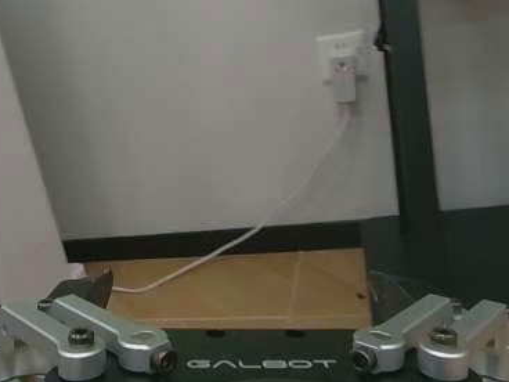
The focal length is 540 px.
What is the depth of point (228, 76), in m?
1.053
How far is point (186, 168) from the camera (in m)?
1.141
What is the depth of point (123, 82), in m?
1.108
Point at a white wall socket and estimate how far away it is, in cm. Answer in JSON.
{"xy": [350, 43], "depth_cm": 97.0}
